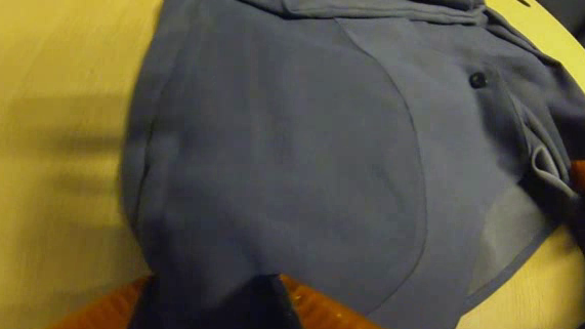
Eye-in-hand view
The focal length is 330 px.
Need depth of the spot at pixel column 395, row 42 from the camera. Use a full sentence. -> Looking through the camera, the spot at pixel column 395, row 42 is about 24.7 cm away.
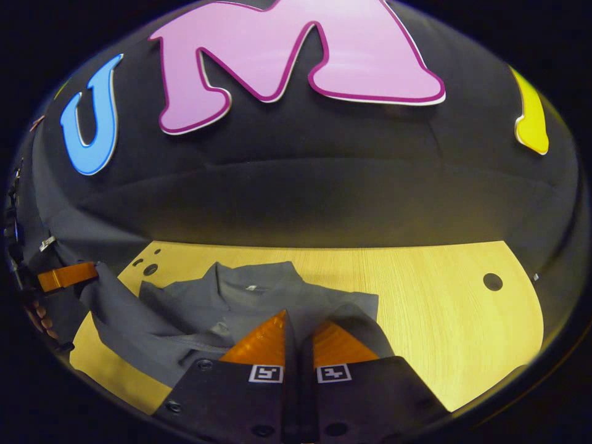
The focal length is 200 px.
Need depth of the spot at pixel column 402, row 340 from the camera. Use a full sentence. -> Looking through the camera, the spot at pixel column 402, row 340 is about 21.1 cm away.
